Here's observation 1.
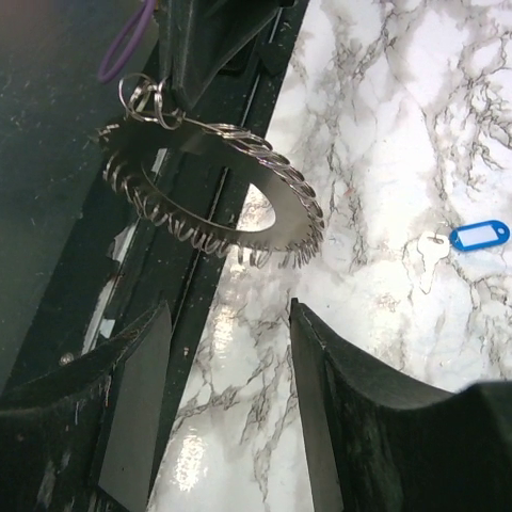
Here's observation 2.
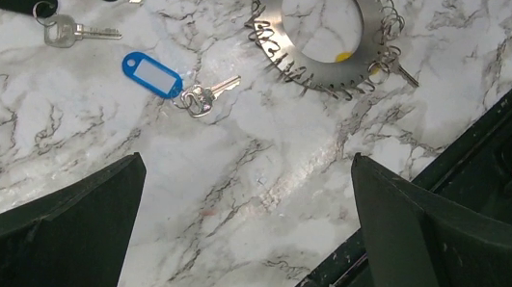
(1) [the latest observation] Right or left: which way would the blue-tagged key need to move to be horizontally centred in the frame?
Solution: Right.
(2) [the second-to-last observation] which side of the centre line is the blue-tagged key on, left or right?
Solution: Right.
